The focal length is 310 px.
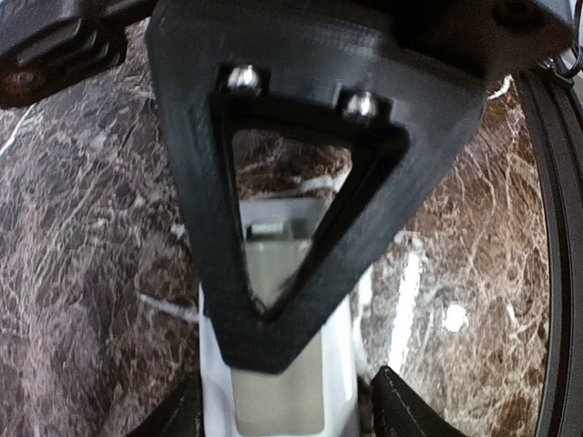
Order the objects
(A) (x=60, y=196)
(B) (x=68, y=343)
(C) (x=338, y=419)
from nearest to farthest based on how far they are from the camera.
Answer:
(C) (x=338, y=419), (B) (x=68, y=343), (A) (x=60, y=196)

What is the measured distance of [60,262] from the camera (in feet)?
0.379

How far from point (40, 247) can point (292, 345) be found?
0.130 m

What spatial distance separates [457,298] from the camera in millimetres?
112

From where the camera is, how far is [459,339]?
10.5cm

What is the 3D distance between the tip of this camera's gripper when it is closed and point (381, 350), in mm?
36

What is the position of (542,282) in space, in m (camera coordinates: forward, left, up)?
(0.113, -0.125, -0.030)

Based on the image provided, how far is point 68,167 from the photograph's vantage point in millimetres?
138

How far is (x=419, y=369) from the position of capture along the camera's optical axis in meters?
0.100

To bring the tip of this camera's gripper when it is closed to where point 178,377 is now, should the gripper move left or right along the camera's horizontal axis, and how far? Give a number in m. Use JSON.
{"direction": "left", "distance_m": 0.041}

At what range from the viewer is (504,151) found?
0.147 metres

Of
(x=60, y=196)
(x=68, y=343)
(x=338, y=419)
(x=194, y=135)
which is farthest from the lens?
(x=60, y=196)

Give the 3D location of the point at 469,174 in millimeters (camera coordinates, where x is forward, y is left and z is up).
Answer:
(138, -94, 23)

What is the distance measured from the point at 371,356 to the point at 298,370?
4.1 centimetres

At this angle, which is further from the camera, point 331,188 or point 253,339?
point 331,188

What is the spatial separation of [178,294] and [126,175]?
0.214 feet

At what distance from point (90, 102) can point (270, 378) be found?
18.4cm

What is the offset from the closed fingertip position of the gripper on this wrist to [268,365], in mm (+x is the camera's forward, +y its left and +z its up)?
(-23, 6, 19)

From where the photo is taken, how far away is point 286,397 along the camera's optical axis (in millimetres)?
73

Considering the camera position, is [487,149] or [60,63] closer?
[60,63]

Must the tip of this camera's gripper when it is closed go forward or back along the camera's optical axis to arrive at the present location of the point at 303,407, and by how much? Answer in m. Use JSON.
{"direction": "back", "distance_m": 0.020}

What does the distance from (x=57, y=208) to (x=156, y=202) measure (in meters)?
0.057

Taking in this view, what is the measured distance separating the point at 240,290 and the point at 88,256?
92 mm

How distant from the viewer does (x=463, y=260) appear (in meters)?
0.119

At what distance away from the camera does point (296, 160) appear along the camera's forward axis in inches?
5.47

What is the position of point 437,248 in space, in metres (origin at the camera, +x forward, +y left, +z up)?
(0.121, -0.065, -0.012)

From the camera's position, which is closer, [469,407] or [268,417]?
[268,417]
